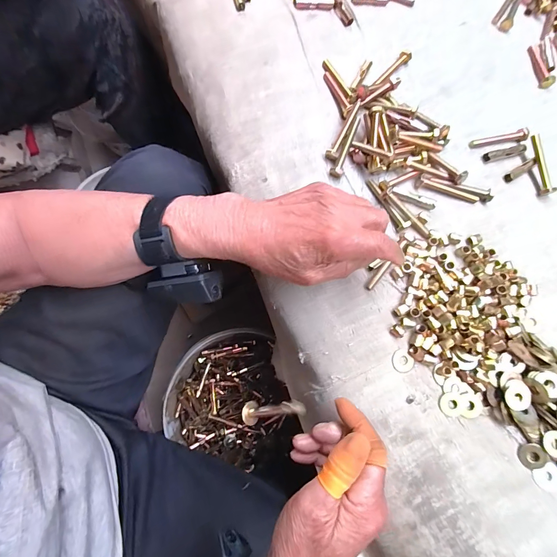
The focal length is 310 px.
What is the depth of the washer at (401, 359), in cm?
29.1
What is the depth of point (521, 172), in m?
0.333
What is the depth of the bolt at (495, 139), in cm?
34.2
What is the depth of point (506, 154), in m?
0.334
